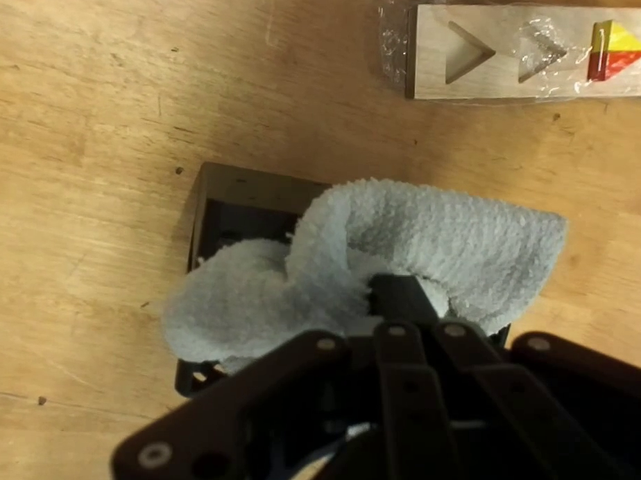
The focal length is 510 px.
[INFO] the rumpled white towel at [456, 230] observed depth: 17.1 centimetres
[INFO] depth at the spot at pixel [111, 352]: 31.8 centimetres
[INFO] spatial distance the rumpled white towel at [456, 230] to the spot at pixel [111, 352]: 24.2 centimetres
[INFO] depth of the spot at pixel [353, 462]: 8.7 centimetres
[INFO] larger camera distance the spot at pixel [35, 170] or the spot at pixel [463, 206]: the spot at pixel [35, 170]
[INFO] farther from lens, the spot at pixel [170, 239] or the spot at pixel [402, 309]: the spot at pixel [170, 239]
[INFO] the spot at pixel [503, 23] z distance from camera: 30.7 centimetres
